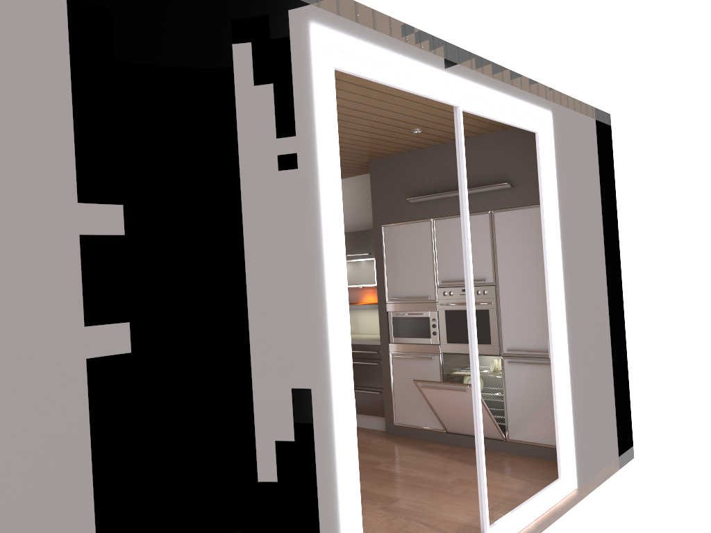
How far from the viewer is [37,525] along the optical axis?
5.41 ft

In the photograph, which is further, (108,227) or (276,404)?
(276,404)

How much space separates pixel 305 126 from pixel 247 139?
32 centimetres

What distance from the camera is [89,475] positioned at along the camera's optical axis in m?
1.76

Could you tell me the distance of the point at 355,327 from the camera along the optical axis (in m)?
7.06

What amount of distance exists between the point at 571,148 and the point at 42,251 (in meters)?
3.85

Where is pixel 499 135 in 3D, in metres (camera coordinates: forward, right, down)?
(5.13, 1.20, -1.09)

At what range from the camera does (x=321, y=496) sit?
7.99ft

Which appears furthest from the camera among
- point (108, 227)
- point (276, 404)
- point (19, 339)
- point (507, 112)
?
point (507, 112)

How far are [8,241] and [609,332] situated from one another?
175 inches

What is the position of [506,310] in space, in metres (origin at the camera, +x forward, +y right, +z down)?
(5.14, 1.26, 0.37)

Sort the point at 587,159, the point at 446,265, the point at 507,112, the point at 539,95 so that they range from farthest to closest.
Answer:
the point at 446,265 → the point at 587,159 → the point at 539,95 → the point at 507,112

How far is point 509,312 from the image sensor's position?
5.13 metres

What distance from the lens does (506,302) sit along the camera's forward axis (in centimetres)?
514

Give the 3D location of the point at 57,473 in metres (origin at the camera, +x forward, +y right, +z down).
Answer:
(1.70, -0.82, 0.57)

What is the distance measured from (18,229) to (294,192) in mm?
1032

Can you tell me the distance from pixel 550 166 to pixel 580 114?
729mm

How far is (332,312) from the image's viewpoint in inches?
100

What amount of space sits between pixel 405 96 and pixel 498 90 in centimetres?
59

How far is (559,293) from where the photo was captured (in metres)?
4.28

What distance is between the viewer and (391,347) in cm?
595

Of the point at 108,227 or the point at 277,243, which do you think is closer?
the point at 108,227

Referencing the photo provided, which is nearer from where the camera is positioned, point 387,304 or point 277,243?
point 277,243
